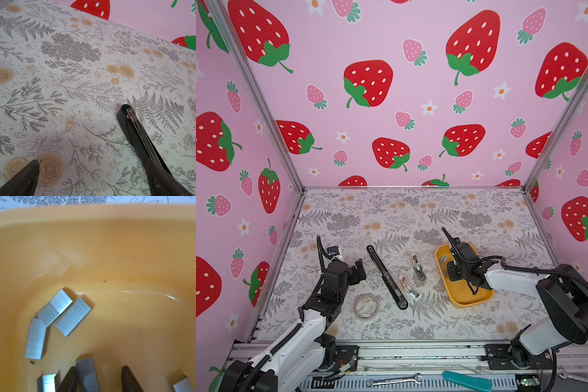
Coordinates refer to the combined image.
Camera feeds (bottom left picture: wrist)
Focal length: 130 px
Along the hand's own axes, what displacement gets it to the staples seen at [72, 317]?

1.8 centimetres to the left; 3.3 centimetres up; 2.0 centimetres forward

